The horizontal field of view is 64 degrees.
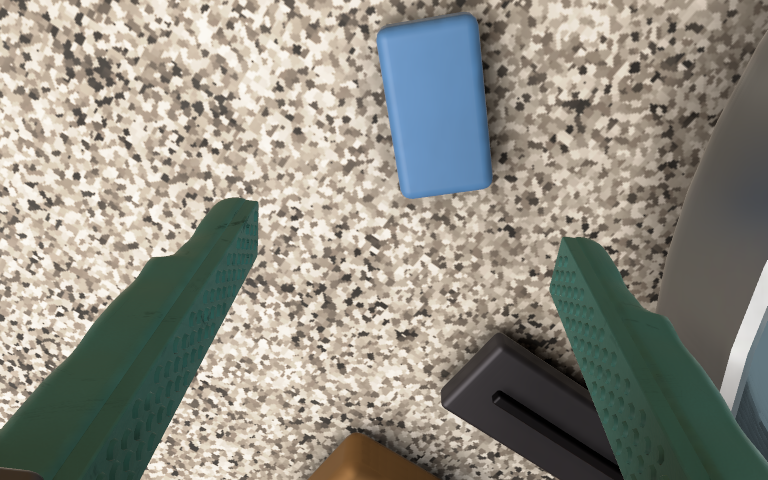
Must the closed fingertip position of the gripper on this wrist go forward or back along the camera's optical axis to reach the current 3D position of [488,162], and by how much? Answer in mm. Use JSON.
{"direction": "forward", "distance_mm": 153}

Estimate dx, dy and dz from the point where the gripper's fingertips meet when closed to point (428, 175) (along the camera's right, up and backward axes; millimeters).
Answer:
(17, 35, -155)

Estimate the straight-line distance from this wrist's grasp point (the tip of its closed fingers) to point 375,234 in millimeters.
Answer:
196

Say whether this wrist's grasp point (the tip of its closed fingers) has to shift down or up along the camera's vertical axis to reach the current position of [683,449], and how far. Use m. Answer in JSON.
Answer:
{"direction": "down", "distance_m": 0.030}

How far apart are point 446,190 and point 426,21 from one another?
8.6cm

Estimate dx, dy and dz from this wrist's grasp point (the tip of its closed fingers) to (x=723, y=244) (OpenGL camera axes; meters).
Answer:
(0.116, 0.000, -0.054)

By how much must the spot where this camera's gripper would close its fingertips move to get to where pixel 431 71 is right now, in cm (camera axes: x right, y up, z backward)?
(1.7, 8.4, -13.3)

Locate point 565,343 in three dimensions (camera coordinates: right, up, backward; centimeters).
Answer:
(11.5, -6.5, -39.0)

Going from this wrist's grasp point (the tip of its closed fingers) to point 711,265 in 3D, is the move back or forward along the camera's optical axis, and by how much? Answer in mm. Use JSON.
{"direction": "forward", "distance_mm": 61}

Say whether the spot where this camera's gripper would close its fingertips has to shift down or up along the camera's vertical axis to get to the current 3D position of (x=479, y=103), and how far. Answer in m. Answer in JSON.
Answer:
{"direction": "up", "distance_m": 0.070}

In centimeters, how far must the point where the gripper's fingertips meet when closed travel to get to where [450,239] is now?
19.7

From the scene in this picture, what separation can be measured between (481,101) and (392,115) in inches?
1.77

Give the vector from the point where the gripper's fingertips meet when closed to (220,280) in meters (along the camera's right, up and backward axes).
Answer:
(-0.041, -0.007, 0.037)

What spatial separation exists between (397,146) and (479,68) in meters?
0.056

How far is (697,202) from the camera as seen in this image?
0.244m

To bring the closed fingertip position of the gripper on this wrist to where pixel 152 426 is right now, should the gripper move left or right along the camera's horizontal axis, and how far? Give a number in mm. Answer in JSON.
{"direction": "left", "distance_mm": 43}

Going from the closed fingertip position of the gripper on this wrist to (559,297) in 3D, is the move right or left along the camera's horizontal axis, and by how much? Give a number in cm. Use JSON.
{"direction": "right", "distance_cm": 3.9}

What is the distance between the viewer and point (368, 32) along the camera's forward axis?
0.316m

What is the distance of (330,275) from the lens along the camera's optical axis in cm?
37.6

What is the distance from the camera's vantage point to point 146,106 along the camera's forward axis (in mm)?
337
